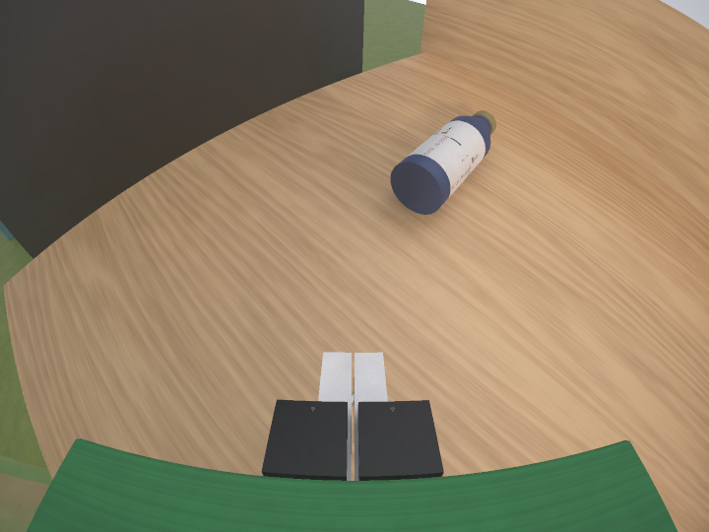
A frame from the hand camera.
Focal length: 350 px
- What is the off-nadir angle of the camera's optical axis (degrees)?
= 36
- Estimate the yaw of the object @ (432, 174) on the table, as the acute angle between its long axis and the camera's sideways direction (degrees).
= 52
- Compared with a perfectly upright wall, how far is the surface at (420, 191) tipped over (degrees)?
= 0
